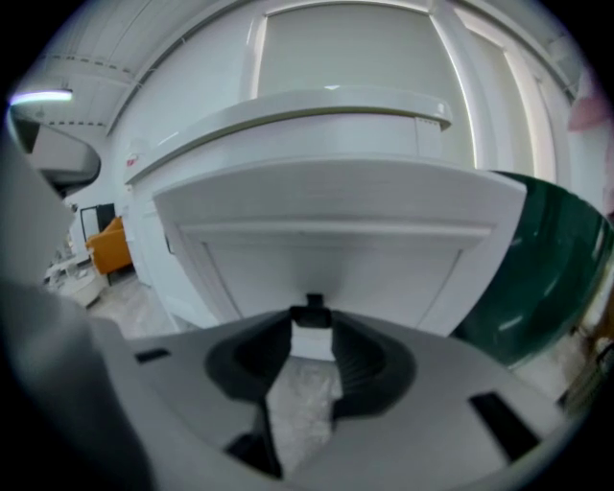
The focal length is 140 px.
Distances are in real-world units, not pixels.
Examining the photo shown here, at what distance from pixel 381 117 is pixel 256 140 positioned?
219 mm

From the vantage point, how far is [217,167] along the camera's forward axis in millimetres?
257

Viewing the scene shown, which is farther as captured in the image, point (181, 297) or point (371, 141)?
point (181, 297)

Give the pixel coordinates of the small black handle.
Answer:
(312,310)

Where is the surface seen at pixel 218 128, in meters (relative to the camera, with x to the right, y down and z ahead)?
(-0.176, -0.221, 0.212)

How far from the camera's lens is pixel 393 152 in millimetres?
190

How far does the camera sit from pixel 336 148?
20.7 cm

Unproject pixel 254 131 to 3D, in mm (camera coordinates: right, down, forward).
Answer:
(-100, -205, 221)

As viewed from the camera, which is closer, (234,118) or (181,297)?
(234,118)

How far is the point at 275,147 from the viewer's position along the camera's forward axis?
0.736ft

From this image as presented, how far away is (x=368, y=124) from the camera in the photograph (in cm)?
18.4

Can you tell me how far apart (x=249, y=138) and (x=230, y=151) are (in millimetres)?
50

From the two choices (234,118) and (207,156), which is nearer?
(234,118)

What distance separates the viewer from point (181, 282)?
1.333 feet

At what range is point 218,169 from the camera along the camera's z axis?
259mm

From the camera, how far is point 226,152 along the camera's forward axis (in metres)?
0.24

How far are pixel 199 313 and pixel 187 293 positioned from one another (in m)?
0.09

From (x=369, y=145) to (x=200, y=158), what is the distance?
35.1 cm
